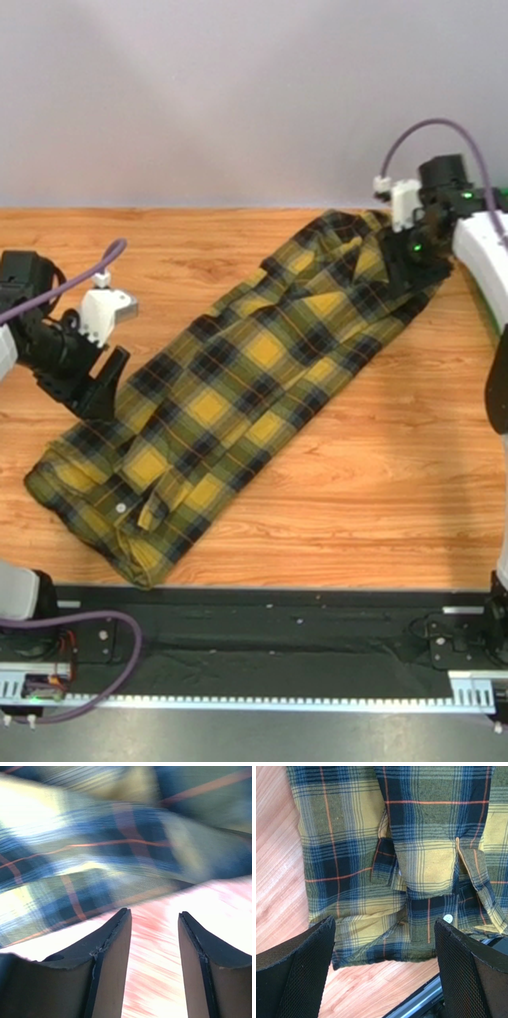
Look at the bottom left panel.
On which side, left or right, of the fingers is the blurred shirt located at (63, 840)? I'd say left.
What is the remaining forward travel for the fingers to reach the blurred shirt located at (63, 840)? Around 7.5 cm to go.
